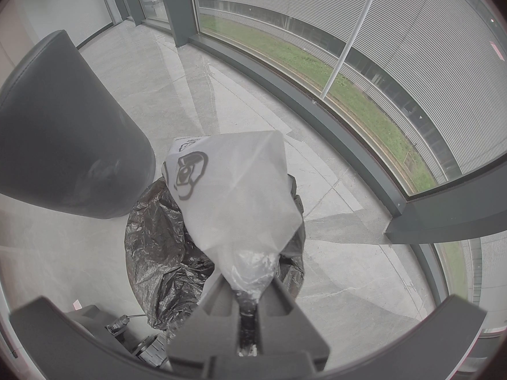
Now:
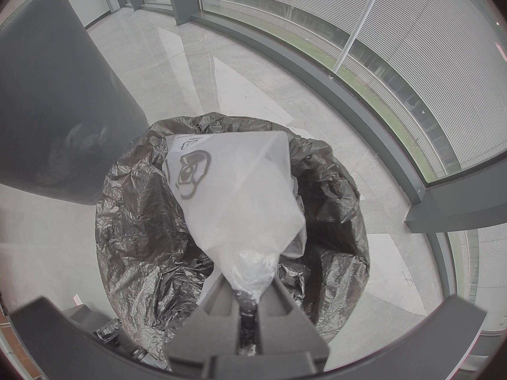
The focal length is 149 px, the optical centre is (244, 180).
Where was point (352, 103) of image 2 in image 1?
[332, 126]
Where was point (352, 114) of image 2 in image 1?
[332, 136]
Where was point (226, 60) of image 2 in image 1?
[220, 87]
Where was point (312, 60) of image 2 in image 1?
[298, 85]
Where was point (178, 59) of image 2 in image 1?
[177, 85]
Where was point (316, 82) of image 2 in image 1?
[300, 107]
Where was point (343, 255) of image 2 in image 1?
[286, 263]
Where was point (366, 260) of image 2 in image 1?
[302, 268]
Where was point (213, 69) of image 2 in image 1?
[208, 96]
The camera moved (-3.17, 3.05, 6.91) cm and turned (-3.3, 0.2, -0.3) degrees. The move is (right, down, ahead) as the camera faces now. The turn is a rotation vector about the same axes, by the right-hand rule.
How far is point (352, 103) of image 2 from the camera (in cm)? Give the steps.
Same point in image 1: (332, 126)
Lens distortion: too large to triangulate
Depth by eye ≈ 36.9 cm
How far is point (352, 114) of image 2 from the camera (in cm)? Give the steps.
Same point in image 1: (332, 136)
Lens distortion: too large to triangulate
Depth by eye ≈ 37.4 cm
